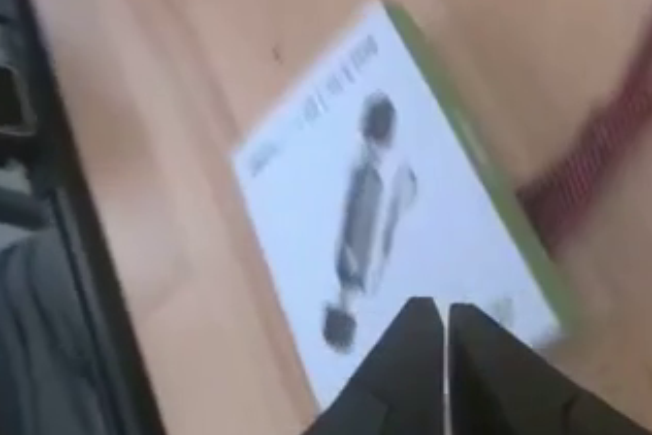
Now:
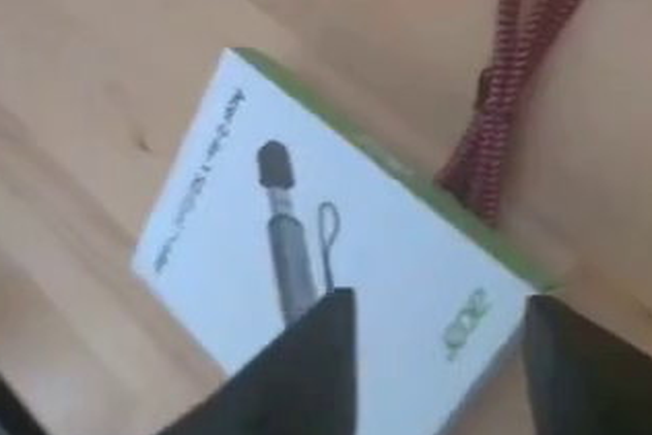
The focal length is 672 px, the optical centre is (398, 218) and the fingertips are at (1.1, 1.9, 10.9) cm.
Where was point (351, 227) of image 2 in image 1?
[423, 203]
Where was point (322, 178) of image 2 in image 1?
[415, 148]
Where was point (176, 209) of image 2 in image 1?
[285, 125]
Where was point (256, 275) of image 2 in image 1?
[328, 211]
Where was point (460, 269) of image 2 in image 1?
[501, 271]
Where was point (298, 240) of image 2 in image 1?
[374, 195]
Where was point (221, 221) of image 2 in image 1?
[317, 151]
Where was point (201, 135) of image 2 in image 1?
[327, 68]
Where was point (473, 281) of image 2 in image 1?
[506, 287]
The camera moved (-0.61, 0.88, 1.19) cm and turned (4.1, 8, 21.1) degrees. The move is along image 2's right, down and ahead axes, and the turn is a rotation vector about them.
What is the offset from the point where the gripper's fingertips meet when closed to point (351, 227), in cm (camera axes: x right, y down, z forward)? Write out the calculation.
Same point in image 1: (423, 203)
Lens distortion: small
Corrected for the turn = (423, 203) rotated by (-4.1, -8, -21.1) degrees = (333, 259)
Disparity in y = 259 − 227 = 32 px
Pixels from centre = 259 − 218 = 41 px
Depth = (focal length × move down − pixels from centre × move ahead) ÷ disparity = (672 × 0.88 − 41 × 1.19) ÷ 32 = (591.36 − 48.79) ÷ 32 = 542.57 ÷ 32 = 17.0 cm
Right of the camera = (x − centre x) × depth ÷ focal length = (351 − 398) × 17.0 ÷ 672 = -1.2 cm
Down from the camera = (y − centre y) × depth ÷ focal length = (227 − 218) × 17.0 ÷ 672 = 0.2 cm
From the fingertips = (right, down, depth) − fingertips = (-1.2, 0.2, 17.0) − (1.1, 1.9, 10.9) = (-2.3, -1.7, 6.1) cm
Between the fingers? no
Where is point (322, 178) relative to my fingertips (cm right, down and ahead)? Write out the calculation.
Same point in image 1: (415, 148)
Lens distortion: small
Corrected for the turn = (415, 148) rotated by (-4.1, -8, -21.1) degrees = (305, 211)
Disparity in y = 211 − 178 = 33 px
Pixels from centre = 211 − 218 = -7 px
Depth = (focal length × move down − pixels from centre × move ahead) ÷ disparity = (672 × 0.88 − (-7) × 1.19) ÷ 33 = (591.36 − (-8.33)) ÷ 33 = 599.69 ÷ 33 = 18.2 cm
Right of the camera = (x − centre x) × depth ÷ focal length = (322 − 398) × 18.2 ÷ 672 = -2.1 cm
Down from the camera = (y − centre y) × depth ÷ focal length = (178 − 218) × 18.2 ÷ 672 = -1.1 cm
From the fingertips = (right, down, depth) − fingertips = (-2.1, -1.1, 18.2) − (1.1, 1.9, 10.9) = (-3.2, -3.0, 7.3) cm
Between the fingers? no
